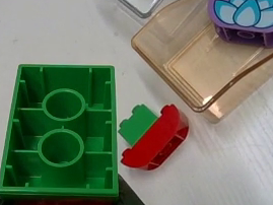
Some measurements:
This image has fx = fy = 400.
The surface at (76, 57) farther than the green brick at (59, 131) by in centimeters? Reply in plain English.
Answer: The surface at (76, 57) is 29.1 centimetres farther back.
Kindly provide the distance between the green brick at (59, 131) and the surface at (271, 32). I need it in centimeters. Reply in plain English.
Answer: 23.6 centimetres
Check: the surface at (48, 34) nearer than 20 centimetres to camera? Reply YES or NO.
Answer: NO.
